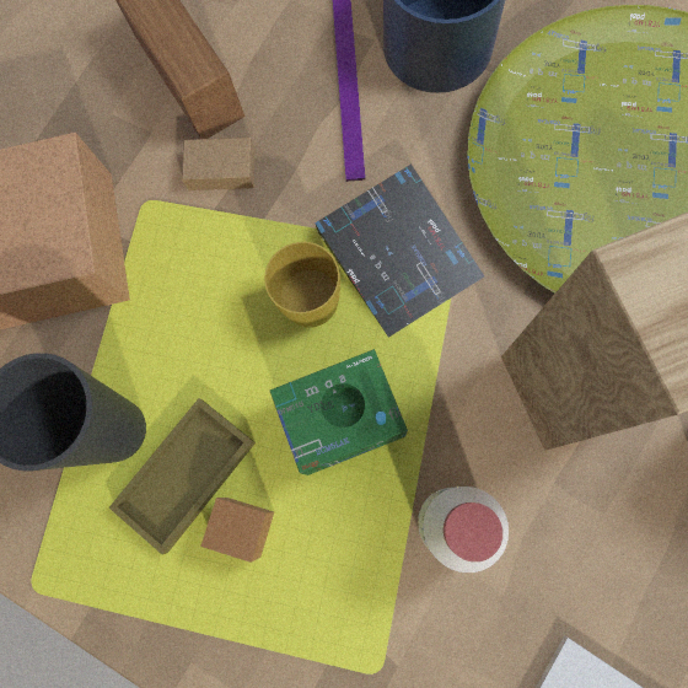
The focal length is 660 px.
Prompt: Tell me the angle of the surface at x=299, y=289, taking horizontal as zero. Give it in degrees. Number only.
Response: 0

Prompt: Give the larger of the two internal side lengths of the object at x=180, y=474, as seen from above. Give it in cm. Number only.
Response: 8.6

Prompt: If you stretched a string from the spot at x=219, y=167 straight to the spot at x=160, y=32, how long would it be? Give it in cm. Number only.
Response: 10.3

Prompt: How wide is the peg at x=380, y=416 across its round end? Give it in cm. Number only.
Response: 0.6

